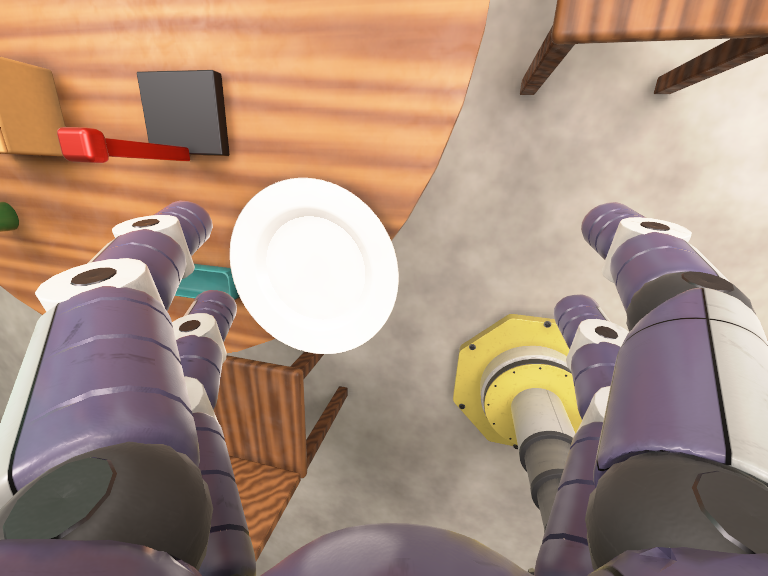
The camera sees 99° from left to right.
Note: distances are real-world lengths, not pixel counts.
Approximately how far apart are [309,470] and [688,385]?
6.455 ft

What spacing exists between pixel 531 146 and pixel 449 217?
0.333 m

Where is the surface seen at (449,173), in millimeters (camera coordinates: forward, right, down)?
(1125, 225, -393)

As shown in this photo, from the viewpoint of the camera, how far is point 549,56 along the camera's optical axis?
688 millimetres

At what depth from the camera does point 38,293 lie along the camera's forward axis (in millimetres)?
95

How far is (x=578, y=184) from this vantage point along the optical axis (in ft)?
3.435

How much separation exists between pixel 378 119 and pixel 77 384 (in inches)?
17.56

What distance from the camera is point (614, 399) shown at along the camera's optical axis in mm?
75

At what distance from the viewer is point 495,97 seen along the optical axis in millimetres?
1027

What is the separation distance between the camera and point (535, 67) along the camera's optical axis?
77.9cm

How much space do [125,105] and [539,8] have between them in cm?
107.7

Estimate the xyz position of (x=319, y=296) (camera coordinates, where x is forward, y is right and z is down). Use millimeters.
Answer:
(536, -105, 14)

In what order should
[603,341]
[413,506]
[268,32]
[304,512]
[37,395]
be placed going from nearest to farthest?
[37,395]
[603,341]
[268,32]
[413,506]
[304,512]

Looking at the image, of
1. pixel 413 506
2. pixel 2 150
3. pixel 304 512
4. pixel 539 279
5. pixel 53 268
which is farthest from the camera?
pixel 304 512

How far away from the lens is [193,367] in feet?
0.503

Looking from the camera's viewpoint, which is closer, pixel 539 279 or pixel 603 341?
pixel 603 341

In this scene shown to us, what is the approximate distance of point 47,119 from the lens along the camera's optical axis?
52.6 centimetres

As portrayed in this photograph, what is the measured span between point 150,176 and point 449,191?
0.872 m

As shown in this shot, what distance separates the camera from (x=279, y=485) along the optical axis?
1.037m

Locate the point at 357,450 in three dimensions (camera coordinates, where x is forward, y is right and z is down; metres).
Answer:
(1.610, -0.130, 0.797)

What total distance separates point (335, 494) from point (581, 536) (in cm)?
196.5

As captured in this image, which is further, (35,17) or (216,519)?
(35,17)

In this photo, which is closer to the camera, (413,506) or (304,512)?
(413,506)
